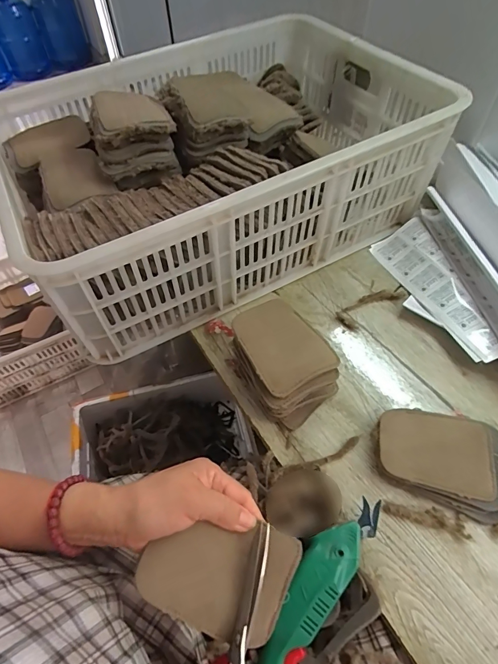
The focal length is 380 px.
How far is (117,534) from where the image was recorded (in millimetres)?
284

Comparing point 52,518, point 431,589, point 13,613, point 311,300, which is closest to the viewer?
point 13,613

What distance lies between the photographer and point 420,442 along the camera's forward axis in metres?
0.433

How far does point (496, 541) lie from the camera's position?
403 mm

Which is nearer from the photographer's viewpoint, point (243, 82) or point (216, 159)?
point (216, 159)

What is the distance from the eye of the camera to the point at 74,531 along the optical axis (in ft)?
0.940

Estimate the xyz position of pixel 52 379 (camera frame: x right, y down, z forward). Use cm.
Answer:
(-61.2, 14.5, 111.7)

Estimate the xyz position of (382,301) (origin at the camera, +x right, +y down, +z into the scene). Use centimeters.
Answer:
(19.6, -4.6, 57.8)

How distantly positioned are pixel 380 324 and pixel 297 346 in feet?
0.613

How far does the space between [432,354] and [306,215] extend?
9.97 inches

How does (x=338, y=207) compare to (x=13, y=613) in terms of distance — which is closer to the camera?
(x=13, y=613)

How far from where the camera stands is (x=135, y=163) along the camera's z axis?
49.8cm

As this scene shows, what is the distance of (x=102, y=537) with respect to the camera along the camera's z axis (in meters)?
0.287

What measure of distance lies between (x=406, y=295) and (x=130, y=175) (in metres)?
0.434

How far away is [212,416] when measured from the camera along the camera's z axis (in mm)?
1018

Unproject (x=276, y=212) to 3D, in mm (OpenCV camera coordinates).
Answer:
(32, -150, 473)

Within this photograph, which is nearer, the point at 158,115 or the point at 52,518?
the point at 52,518

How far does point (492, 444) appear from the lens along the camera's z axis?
1.412 feet

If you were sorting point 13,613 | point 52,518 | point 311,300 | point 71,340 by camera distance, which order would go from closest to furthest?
point 13,613, point 52,518, point 311,300, point 71,340

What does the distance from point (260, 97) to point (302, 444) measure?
1.916 ft

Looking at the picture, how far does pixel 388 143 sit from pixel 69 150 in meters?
0.460

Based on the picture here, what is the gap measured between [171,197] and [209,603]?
16.60 inches

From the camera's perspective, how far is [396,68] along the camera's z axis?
607mm
